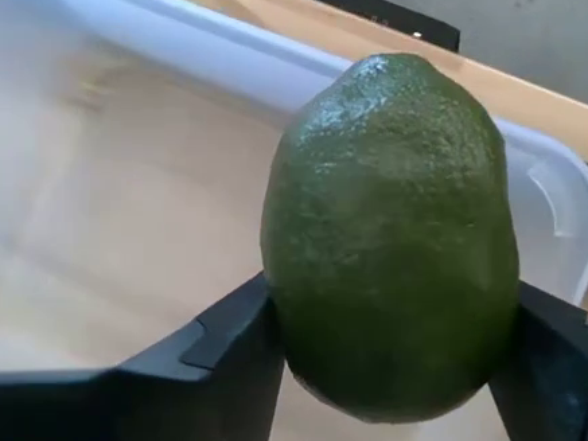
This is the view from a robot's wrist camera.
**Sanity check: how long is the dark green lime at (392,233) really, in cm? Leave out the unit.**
6.9

